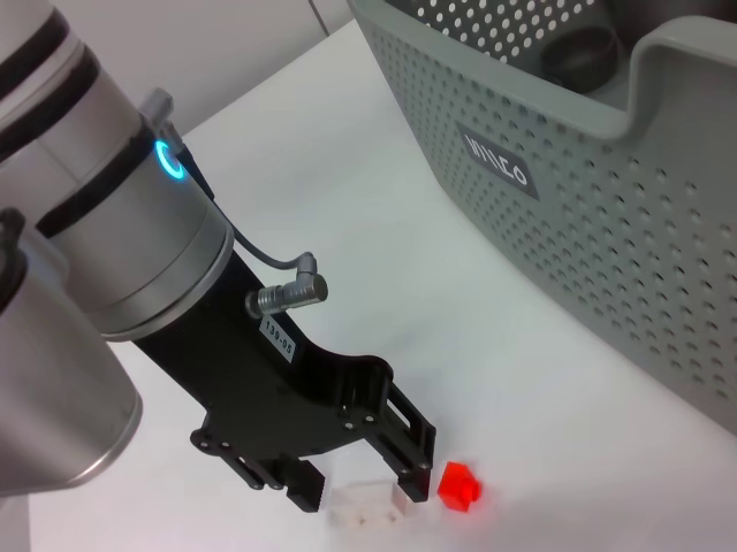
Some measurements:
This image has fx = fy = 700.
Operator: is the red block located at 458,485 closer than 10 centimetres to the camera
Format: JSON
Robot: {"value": false}
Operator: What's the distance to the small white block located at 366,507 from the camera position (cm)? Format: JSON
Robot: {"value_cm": 31.5}
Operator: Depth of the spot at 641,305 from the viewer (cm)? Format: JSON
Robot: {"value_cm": 25.9}
